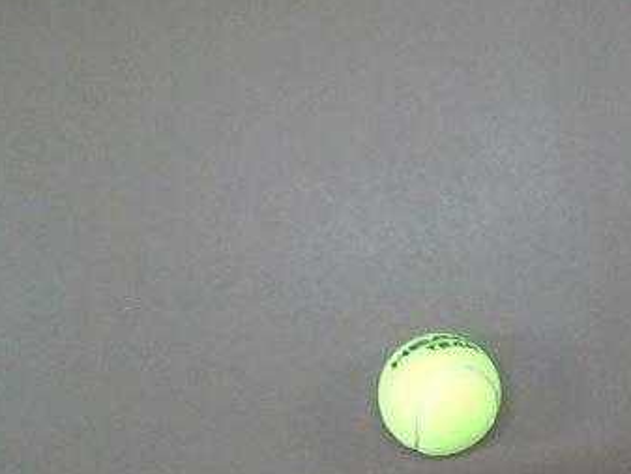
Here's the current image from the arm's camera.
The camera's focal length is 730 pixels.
Q1. Would you mind estimating how wide the tennis ball is? Reply in plain English.
A1. The width across the tennis ball works out to 6.5 cm.

